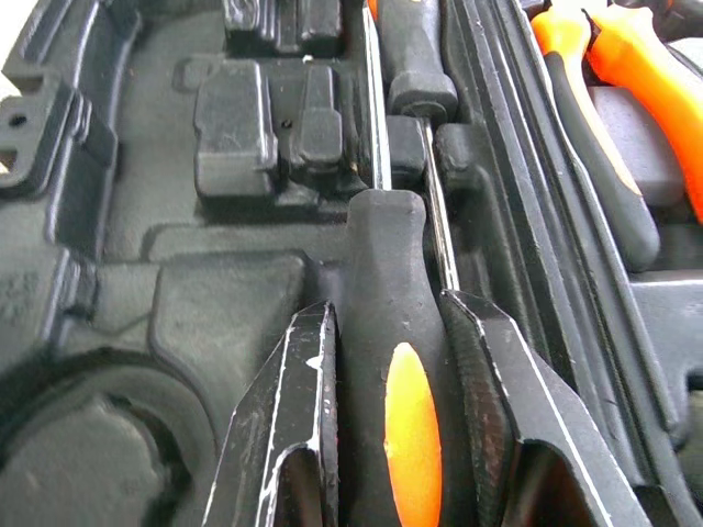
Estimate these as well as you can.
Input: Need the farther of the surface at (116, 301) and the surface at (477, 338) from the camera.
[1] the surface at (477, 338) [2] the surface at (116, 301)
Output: 2
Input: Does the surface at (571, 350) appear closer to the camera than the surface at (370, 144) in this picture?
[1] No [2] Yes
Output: 2
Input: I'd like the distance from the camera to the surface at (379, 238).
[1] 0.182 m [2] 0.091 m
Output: 2
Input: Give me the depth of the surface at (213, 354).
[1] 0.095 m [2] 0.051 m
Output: 1
